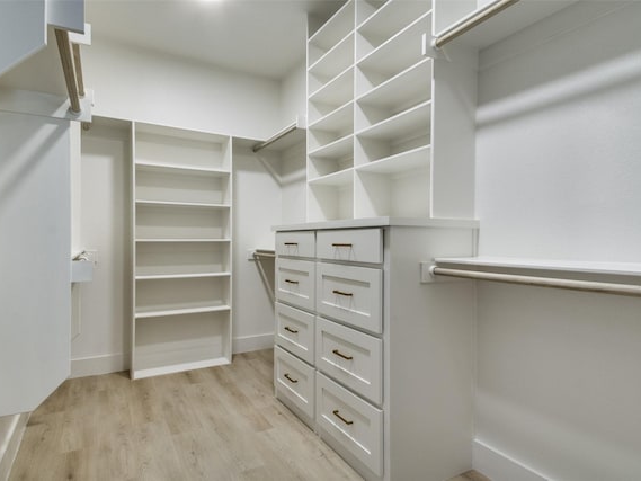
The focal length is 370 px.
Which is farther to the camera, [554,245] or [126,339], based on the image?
[126,339]

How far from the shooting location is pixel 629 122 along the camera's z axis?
1.22 meters

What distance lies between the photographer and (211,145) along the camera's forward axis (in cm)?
314

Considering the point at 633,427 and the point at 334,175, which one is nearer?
the point at 633,427

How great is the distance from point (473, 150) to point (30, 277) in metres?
1.80

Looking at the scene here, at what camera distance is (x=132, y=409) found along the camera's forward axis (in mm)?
2181

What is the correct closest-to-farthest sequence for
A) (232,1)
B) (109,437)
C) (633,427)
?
(633,427) → (109,437) → (232,1)

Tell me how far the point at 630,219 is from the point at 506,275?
16.4 inches

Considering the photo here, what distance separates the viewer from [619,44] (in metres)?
1.24

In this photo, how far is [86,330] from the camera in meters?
2.71

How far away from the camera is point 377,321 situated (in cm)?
148

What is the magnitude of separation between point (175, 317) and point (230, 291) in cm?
51

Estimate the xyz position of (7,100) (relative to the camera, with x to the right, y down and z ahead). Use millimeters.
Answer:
(-987, -440, 1119)

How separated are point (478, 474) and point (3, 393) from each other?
1.85 m

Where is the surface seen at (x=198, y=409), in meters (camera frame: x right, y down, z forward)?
(-0.74, 1.02, 2.19)

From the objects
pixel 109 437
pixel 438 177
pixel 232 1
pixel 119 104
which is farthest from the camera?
pixel 119 104

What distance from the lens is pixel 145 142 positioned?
2873 mm

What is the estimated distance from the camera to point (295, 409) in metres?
2.11

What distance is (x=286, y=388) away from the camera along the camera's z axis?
219cm

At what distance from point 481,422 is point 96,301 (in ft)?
8.83

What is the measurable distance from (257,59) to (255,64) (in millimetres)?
99

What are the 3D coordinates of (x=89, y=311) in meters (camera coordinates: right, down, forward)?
(-1.76, 0.54, 2.72)

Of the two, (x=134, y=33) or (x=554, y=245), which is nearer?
(x=554, y=245)
